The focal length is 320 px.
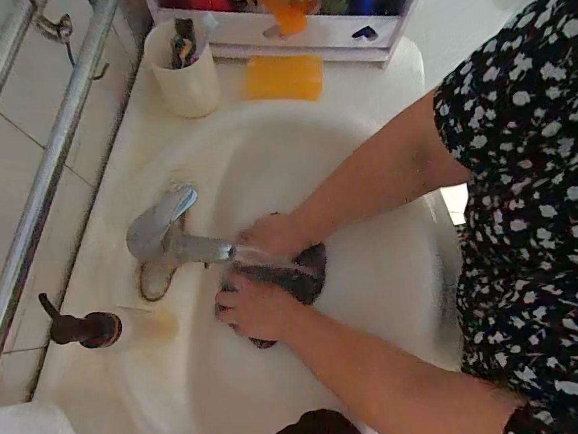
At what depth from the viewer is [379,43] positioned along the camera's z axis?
470 mm

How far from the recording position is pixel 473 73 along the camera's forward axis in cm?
26.1

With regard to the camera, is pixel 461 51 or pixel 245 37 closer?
pixel 245 37

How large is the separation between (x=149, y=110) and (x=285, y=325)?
0.344 m

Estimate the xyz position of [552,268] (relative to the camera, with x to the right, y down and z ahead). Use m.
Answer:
(0.179, 0.036, 0.233)

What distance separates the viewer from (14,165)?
29.1cm

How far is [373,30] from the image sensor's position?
456 millimetres

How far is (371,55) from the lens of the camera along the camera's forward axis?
0.486m

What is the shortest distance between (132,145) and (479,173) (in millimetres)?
405

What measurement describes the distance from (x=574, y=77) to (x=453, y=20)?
1.406 feet

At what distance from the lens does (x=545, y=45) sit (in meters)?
0.218

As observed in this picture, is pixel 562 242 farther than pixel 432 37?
No

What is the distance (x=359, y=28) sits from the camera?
452 mm

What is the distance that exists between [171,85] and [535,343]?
46.9cm

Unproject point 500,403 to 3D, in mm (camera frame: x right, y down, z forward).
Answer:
(136, 122, 214)

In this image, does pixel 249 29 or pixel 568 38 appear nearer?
pixel 568 38

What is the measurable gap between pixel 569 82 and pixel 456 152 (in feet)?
0.271

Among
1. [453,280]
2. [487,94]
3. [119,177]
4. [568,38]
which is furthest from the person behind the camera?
[119,177]

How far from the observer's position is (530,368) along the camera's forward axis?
0.195 m

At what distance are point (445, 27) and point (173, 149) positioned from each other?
0.486m

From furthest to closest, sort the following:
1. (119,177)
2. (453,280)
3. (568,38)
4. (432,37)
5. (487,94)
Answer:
1. (432,37)
2. (119,177)
3. (453,280)
4. (487,94)
5. (568,38)

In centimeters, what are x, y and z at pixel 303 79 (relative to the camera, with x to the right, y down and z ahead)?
(1.7, -19.5, 46.7)

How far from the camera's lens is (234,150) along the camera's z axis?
1.579 feet
